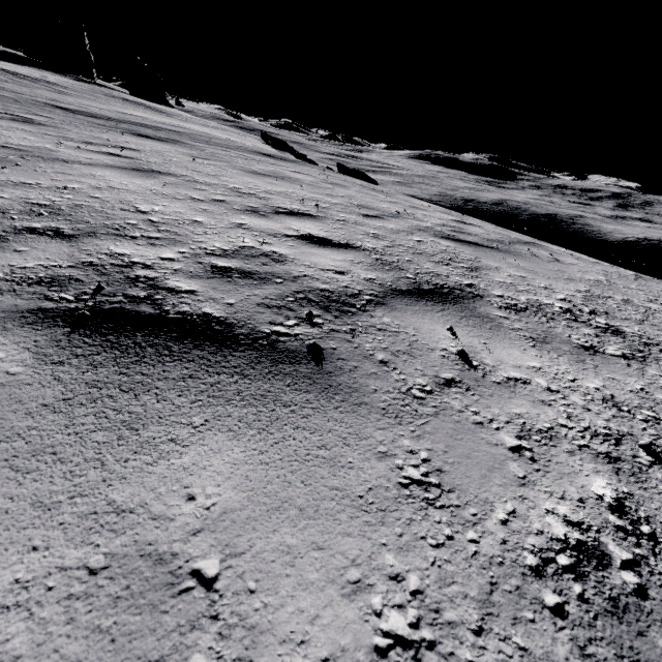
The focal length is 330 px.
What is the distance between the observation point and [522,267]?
147 inches

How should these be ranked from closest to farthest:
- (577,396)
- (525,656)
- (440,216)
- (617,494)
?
(525,656) → (617,494) → (577,396) → (440,216)

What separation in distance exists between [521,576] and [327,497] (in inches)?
19.0

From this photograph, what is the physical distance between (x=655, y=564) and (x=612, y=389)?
1016 mm

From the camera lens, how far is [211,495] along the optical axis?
2.60 feet

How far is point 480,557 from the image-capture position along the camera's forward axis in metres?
0.79

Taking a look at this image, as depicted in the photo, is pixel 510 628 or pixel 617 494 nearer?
pixel 510 628

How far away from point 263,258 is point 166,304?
0.93 m

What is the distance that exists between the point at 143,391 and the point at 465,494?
39.9 inches

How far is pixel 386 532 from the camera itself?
0.80 m

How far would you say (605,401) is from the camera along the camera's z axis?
153cm

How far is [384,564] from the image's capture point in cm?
74

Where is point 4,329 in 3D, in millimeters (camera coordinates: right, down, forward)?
(-1144, -5, 1160)

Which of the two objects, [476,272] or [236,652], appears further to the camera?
[476,272]

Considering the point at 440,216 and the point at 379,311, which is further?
the point at 440,216

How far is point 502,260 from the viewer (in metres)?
3.86

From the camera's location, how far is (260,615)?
0.62m

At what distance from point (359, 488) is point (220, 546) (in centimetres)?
36

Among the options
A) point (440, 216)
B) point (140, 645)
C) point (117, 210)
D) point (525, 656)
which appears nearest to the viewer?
point (140, 645)

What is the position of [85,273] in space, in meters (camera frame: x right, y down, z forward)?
(-1.20, -0.28, 1.62)

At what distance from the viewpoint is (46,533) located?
2.18ft

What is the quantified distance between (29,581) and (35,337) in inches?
33.6

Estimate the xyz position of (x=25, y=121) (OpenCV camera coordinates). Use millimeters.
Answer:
(-5757, -3945, 6234)
